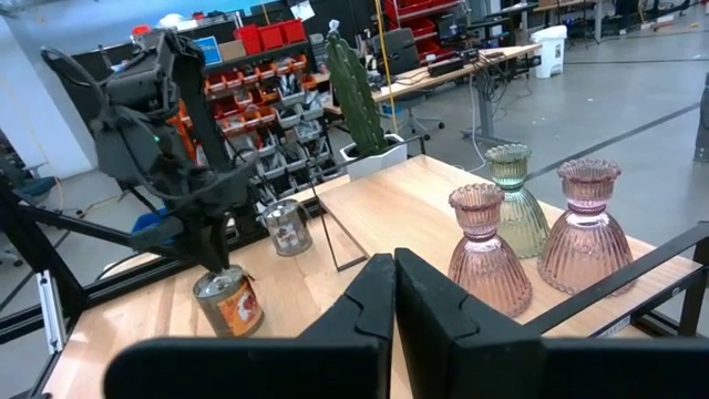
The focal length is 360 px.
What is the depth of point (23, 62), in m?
4.03
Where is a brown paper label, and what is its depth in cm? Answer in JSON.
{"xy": [239, 308], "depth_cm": 51.9}
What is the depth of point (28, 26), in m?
3.88
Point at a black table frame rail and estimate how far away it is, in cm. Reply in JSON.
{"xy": [20, 216], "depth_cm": 61.9}
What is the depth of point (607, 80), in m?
3.94
